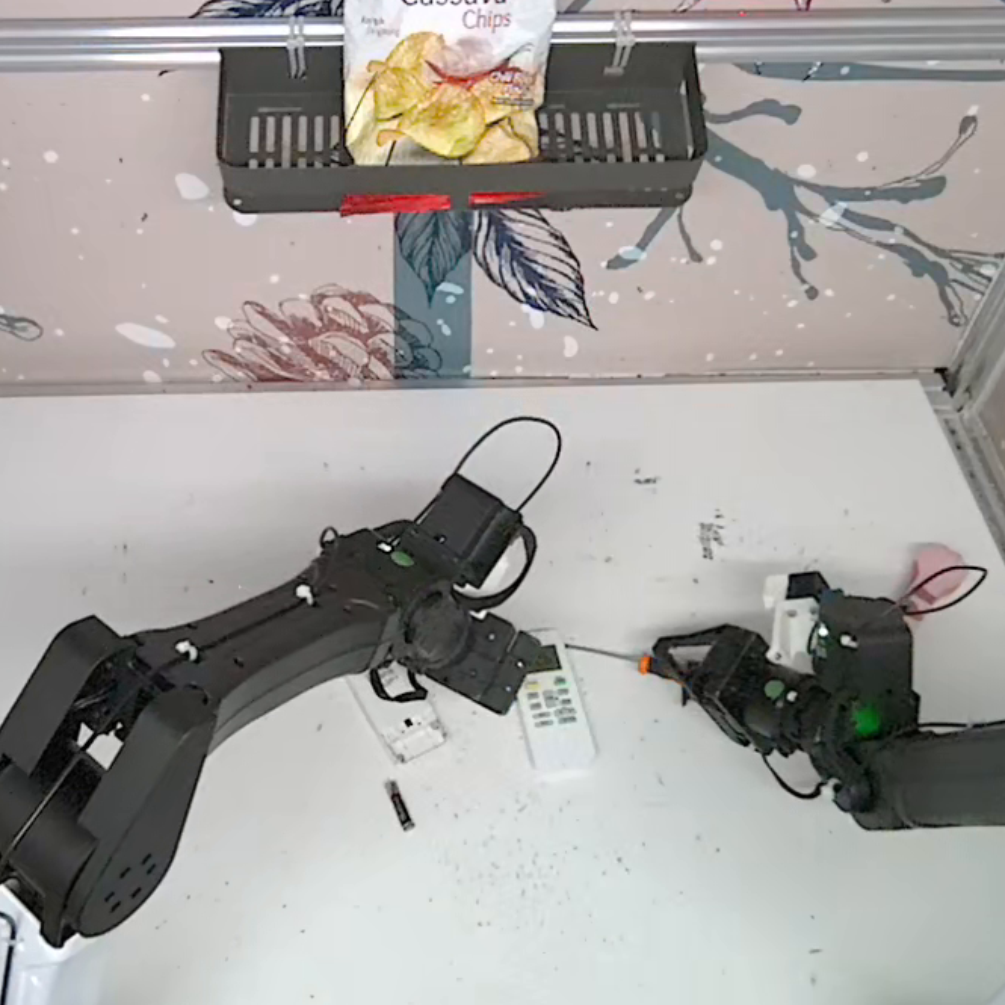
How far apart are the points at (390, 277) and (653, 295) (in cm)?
29.1
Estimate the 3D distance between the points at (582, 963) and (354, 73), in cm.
72.4
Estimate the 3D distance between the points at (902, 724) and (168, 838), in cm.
52.8
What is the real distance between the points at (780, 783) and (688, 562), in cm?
28.0
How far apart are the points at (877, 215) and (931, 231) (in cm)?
6.3
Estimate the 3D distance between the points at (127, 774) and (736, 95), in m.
0.842
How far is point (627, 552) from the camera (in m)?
1.094
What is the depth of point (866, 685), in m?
0.766
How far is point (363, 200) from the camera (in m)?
0.915
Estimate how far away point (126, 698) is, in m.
0.553
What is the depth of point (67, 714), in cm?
52.6
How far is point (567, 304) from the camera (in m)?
1.215
